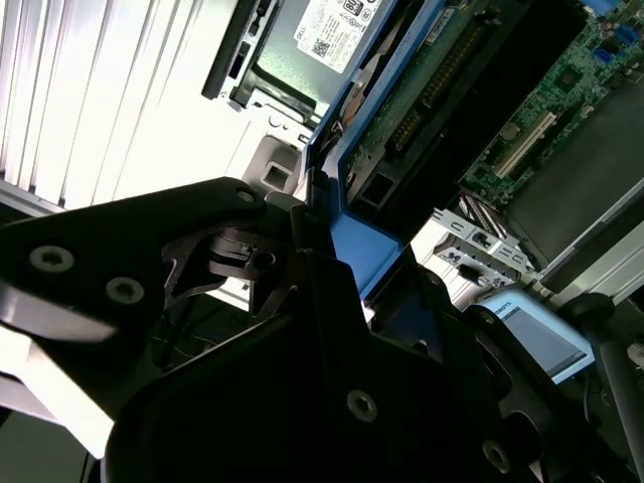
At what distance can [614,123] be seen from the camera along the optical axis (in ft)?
1.291

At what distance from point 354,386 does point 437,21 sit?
0.401 feet

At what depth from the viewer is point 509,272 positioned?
414 mm

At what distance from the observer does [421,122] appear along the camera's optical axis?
12.4cm

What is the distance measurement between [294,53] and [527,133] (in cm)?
29.6

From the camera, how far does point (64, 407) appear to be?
6.6 cm

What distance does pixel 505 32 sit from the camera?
0.106 meters

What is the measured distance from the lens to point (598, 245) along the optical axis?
34.4cm

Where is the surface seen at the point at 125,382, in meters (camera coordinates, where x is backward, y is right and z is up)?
(-0.065, -0.032, -0.024)

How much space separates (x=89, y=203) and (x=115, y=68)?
192 millimetres

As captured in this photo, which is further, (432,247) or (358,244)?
(432,247)

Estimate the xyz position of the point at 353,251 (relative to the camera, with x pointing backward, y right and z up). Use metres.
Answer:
(-0.134, 0.011, -0.004)

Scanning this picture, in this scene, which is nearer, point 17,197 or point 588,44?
point 588,44

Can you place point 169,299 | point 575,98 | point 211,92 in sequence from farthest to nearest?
point 575,98 > point 211,92 > point 169,299

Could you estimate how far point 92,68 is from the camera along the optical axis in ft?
1.472

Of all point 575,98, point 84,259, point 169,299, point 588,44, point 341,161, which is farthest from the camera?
point 575,98

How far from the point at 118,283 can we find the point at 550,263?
383mm

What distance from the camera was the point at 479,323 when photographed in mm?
121

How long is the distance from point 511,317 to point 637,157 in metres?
0.302

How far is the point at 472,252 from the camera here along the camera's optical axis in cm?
40.1

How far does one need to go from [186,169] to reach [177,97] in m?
0.090

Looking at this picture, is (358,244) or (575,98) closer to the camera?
(358,244)

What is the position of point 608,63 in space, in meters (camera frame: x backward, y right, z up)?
(-0.407, 0.297, 0.182)
